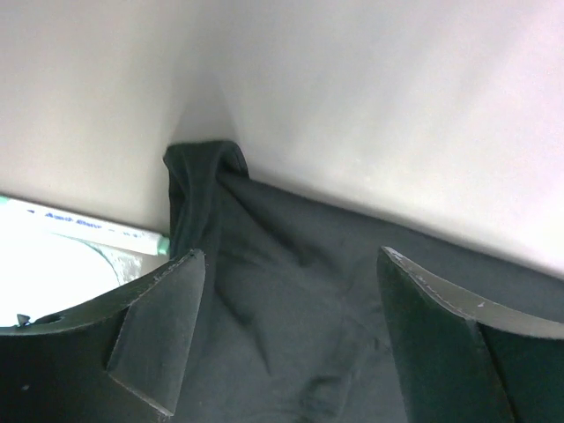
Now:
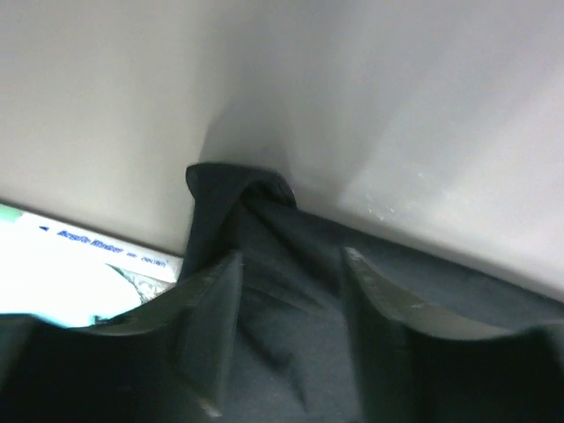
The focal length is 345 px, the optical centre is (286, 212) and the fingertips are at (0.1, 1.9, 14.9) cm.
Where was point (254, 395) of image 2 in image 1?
[223, 349]
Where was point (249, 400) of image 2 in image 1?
[220, 356]
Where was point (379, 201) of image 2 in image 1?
[310, 168]
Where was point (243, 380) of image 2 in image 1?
[214, 333]
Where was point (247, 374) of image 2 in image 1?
[217, 327]
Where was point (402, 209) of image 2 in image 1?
[327, 174]
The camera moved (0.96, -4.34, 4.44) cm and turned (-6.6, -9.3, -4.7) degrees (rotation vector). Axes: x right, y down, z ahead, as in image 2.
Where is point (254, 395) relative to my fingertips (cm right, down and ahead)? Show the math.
Same point in image 1: (223, 349)
Lens distortion: small
Without the rotation = (223, 349) rotated by (6.6, 9.3, 4.7) degrees = (272, 300)
Disparity in y = 300 - 395 = -95 px
Pixels from centre = 300 - 212 = 88 px
Depth = (focal length * move down - pixels from centre * move ahead) / disparity = (345 * (-4.34) - 88 * 4.44) / (-95) = (-1497.3 - 390.72) / (-95) = -1888.02 / (-95) = 19.9 cm
Right of the camera: about -1.9 cm
Down from the camera: about 10.7 cm
Offset = (right, down, depth) - fingertips = (-1.9, 10.7, 19.9) - (0.1, 1.9, 14.9) = (-2.0, 8.8, 5.0) cm
Between the fingers? no
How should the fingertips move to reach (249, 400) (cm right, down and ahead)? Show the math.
Same point in image 1: (220, 356)
Lens distortion: small
Without the rotation = (220, 356) rotated by (6.6, 9.3, 4.7) degrees = (269, 306)
Disparity in y = 306 - 400 = -94 px
Pixels from centre = 306 - 212 = 94 px
Depth = (focal length * move down - pixels from centre * move ahead) / disparity = (345 * (-4.34) - 94 * 4.44) / (-94) = (-1497.3 - 417.36) / (-94) = -1914.66 / (-94) = 20.4 cm
Right of the camera = (x - centre x) * depth / focal length = (249 - 286) * 20.4 / 345 = -2.2 cm
Down from the camera = (y - centre y) * depth / focal length = (400 - 212) * 20.4 / 345 = 11.1 cm
Offset = (right, down, depth) - fingertips = (-2.2, 11.1, 20.4) - (0.1, 1.9, 14.9) = (-2.3, 9.2, 5.5) cm
Between the fingers? no
